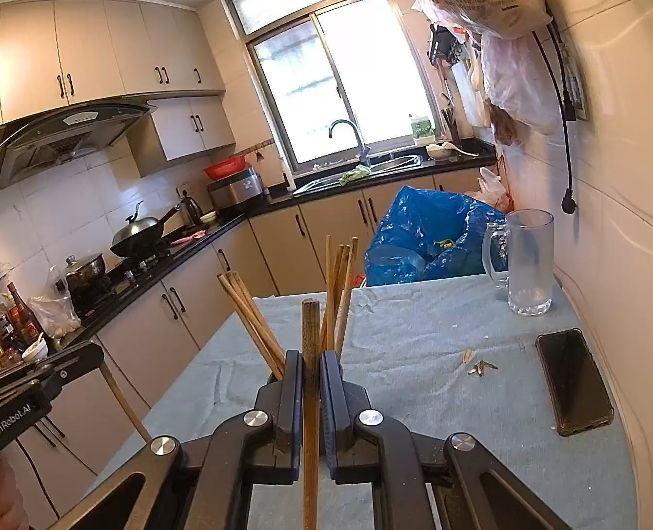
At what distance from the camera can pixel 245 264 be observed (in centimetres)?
169.9

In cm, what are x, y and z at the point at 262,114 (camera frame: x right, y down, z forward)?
(-45.6, -111.8, 198.0)

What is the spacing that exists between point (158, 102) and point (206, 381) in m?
1.744

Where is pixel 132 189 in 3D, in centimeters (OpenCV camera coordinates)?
(-120.9, -49.9, 156.2)

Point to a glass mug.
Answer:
(528, 263)

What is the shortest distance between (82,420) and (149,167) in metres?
1.482

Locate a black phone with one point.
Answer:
(573,380)

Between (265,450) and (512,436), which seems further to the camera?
(512,436)

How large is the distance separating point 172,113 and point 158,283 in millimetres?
1153

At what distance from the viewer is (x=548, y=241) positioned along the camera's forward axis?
340 millimetres

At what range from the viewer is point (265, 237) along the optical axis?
1800 mm

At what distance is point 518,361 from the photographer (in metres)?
0.326

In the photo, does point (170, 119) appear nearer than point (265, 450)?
No

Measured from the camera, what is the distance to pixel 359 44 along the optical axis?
1.644 meters

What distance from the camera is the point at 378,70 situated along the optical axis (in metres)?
1.707

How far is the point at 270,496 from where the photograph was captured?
0.255 m

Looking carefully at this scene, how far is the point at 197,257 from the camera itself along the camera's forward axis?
136.4 centimetres

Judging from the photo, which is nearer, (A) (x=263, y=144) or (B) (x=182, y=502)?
(B) (x=182, y=502)

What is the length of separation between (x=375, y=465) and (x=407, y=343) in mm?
397
